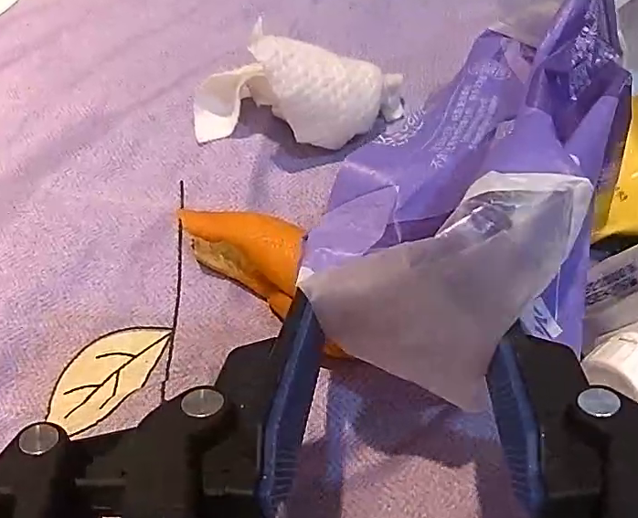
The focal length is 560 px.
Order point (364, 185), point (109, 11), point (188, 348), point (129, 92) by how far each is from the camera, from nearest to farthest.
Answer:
point (364, 185), point (188, 348), point (129, 92), point (109, 11)

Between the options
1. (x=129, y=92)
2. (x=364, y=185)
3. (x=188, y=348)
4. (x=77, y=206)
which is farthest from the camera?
(x=129, y=92)

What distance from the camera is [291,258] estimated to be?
17.3cm

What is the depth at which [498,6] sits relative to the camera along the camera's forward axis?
28.6 cm

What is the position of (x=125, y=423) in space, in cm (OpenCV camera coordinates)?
(-5.8, 5.1, 15.8)

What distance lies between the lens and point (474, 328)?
0.102 m

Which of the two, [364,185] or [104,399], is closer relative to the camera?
[364,185]

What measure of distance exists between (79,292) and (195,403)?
119mm

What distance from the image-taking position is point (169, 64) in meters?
0.254

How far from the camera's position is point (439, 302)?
0.100 meters

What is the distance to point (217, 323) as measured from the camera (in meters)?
0.180

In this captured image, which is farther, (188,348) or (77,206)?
(77,206)

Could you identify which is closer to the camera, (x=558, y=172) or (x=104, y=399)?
(x=558, y=172)

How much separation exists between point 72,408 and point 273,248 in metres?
0.083

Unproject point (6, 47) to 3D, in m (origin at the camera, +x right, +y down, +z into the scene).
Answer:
(-0.178, -0.106, 0.262)

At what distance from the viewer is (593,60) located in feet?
0.375

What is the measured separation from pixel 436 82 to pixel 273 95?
87mm

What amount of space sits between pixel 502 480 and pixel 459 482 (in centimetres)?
1.3

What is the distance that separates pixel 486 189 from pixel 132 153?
6.58 inches

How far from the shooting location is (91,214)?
0.203m

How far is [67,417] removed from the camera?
15.7 cm

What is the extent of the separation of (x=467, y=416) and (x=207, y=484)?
107 mm

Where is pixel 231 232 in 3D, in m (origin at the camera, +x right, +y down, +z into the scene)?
(-0.028, -0.008, 0.178)
